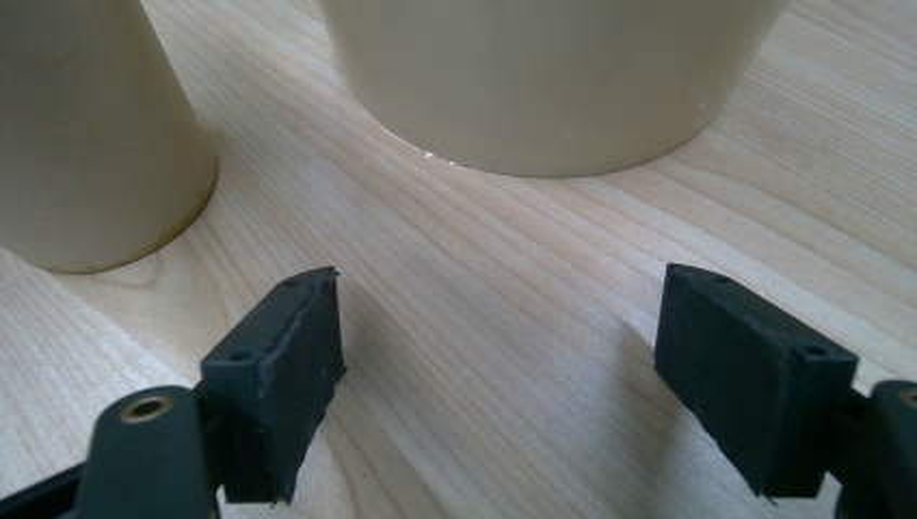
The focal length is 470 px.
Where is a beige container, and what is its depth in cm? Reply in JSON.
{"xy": [530, 87], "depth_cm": 10.6}
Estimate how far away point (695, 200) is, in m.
0.127
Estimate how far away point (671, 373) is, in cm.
9.0
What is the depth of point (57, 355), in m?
0.106
